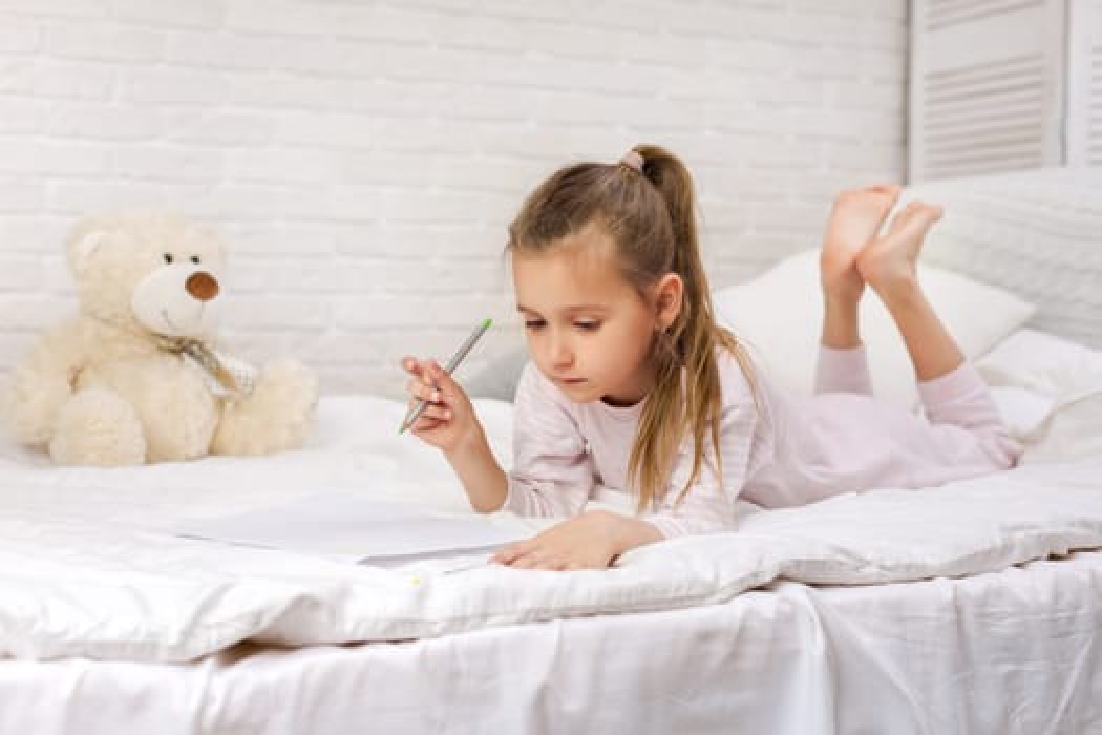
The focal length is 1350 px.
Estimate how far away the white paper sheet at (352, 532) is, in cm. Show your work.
Endpoints: (177, 534), (529, 525)
Actual span ≈ 33.7 cm
Span in pixels = √((529 - 177)² + (534 - 525)²) = 352 px
Depth = focal length × actual span / span in pixels = 1350 × 33.7 / 352 = 129.2 cm
